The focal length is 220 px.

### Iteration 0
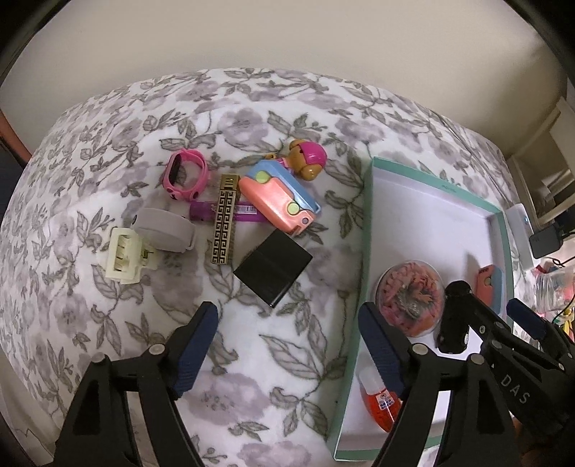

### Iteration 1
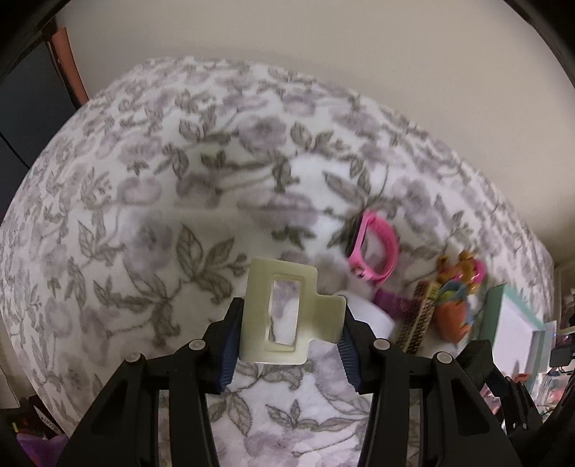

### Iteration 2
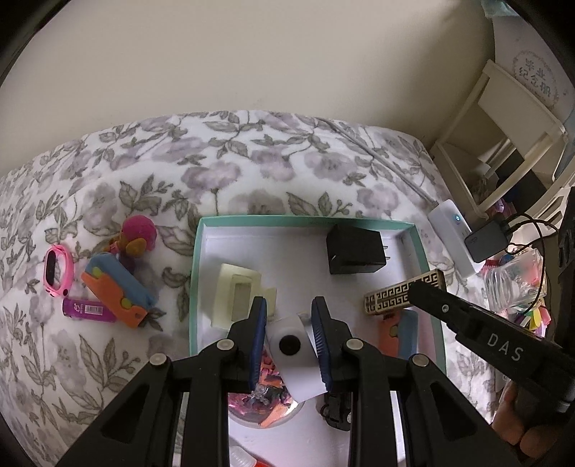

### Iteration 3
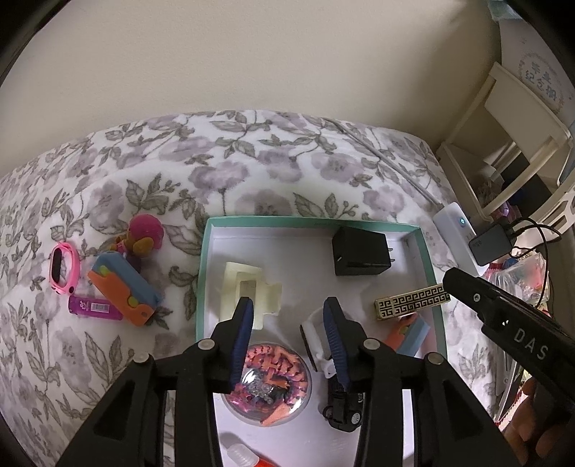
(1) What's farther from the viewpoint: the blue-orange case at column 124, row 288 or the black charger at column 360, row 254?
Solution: The black charger.
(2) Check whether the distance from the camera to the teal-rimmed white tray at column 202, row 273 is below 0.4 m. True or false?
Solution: True.
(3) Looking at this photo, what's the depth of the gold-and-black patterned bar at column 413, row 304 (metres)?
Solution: 0.181 m.
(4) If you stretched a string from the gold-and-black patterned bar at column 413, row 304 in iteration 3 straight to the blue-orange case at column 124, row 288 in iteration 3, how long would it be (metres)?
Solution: 0.260 m.
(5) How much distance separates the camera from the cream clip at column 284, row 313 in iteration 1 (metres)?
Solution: 0.181 m.
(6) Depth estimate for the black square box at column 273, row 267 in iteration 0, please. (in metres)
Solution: 0.167 m.
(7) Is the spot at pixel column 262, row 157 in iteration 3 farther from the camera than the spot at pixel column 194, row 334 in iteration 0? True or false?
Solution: True.
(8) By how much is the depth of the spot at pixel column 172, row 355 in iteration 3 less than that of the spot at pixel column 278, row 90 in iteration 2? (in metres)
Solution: 0.145 m.
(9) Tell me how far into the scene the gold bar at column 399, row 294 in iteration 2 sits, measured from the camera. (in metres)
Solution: 0.165 m.
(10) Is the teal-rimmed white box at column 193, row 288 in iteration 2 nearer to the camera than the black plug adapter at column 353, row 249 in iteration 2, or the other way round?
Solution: The teal-rimmed white box.
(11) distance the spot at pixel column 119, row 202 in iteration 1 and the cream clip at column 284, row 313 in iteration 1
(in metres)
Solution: 0.222 m.
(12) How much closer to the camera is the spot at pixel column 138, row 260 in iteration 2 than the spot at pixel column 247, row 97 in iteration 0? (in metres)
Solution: 0.090 m.
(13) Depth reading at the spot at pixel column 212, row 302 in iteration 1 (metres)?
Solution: 0.178 m.
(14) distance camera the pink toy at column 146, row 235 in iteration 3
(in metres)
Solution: 0.173 m.
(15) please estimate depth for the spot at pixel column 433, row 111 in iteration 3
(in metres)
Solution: 0.334 m.
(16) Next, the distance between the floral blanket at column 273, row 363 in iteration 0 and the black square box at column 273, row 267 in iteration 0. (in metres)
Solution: 0.084 m.
